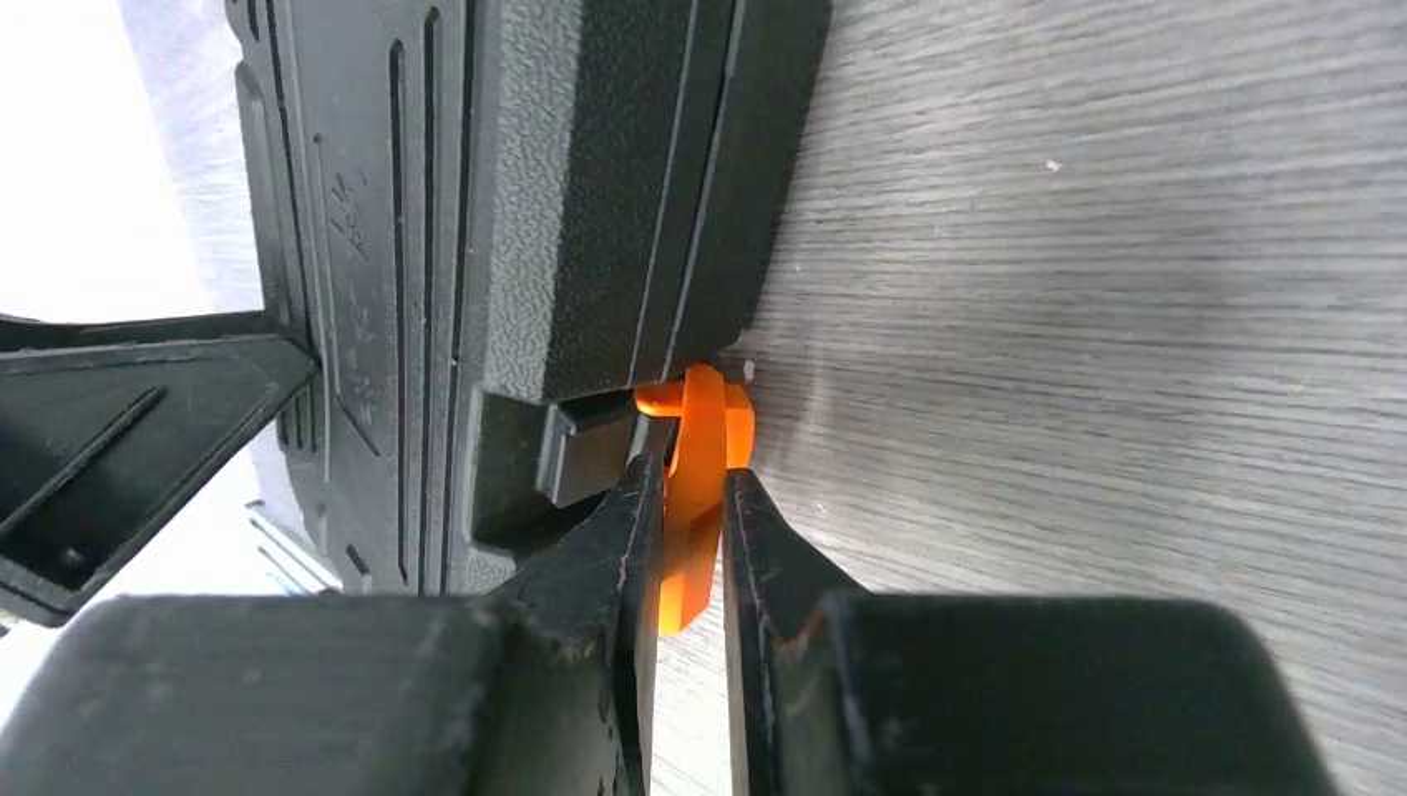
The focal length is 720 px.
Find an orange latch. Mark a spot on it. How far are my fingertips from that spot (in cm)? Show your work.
Where the fingertips would meet: at (692, 482), depth ≈ 14.9 cm
Orange latch: at (710, 405), depth ≈ 14.5 cm
Ahead = object depth − fingertip depth = 14.5 − 14.9 = -0.4 cm
Right of the fingertips ≈ 0.4 cm
Down from the fingertips ≈ -1.6 cm
Total distance = √(ahead² + right² + down²) = √((-0.4)² + 0.4² + (-1.6)²) = 1.7 cm
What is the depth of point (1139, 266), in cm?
11.3
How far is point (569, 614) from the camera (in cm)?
7.5
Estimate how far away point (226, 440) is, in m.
0.194
